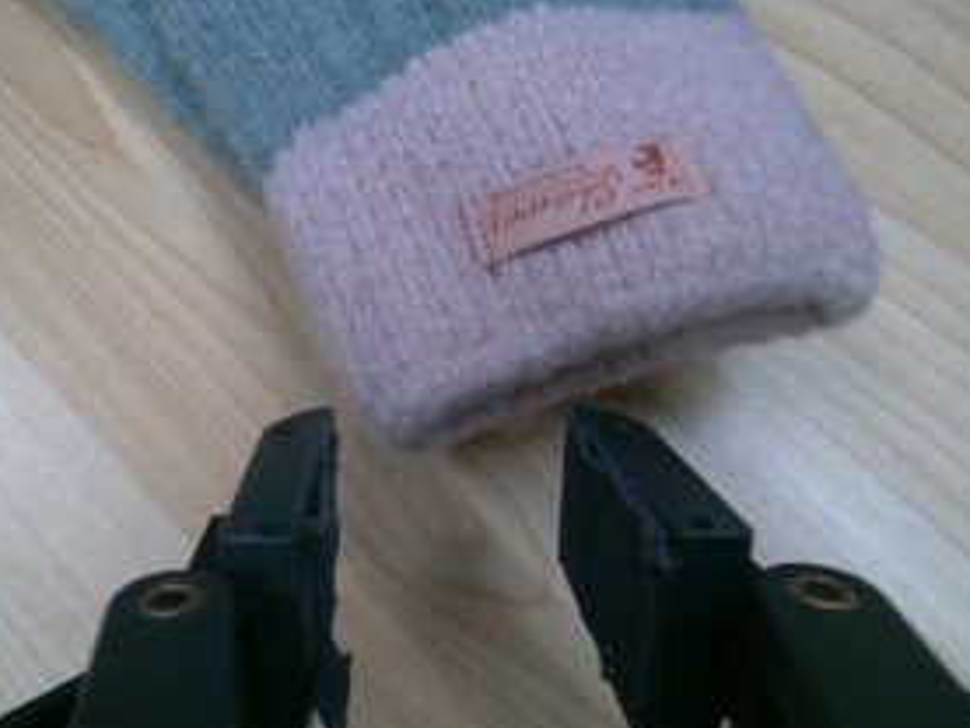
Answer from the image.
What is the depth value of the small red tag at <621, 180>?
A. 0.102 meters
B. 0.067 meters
A
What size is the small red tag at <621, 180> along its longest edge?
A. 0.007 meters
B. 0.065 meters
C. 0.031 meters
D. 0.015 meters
C
